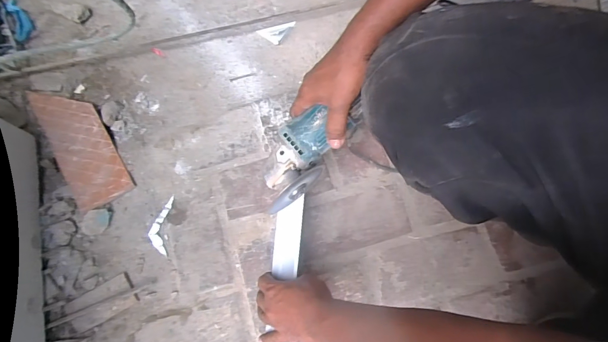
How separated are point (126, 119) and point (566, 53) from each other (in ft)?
2.288

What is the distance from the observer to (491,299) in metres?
0.581

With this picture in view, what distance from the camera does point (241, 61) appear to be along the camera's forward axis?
28.90 inches

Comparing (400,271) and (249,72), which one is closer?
(400,271)

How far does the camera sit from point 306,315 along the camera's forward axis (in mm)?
434

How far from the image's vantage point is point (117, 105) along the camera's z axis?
70.9 cm

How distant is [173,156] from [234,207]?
14.9cm

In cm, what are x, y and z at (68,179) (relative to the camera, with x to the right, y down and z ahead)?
(-42.9, 1.6, 65.3)

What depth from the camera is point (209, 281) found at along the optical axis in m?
0.611

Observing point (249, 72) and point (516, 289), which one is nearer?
point (516, 289)

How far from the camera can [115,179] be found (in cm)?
65.1

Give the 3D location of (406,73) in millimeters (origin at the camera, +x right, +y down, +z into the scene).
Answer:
(74, -70, 260)

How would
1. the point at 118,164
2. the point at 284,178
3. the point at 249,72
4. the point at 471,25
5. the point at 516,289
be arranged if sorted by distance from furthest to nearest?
the point at 249,72 > the point at 118,164 > the point at 516,289 > the point at 284,178 > the point at 471,25

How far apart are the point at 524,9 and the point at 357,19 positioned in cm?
20.4

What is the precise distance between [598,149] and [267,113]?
507 millimetres

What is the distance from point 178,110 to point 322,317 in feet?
1.631

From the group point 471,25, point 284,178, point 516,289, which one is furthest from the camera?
point 516,289

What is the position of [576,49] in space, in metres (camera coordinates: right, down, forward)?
(0.183, -0.081, 0.241)

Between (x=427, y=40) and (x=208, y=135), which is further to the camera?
(x=208, y=135)

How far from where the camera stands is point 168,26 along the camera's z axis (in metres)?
0.755

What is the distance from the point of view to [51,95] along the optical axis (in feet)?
2.322

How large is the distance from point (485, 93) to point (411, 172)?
0.077m

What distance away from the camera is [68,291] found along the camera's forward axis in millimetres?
600
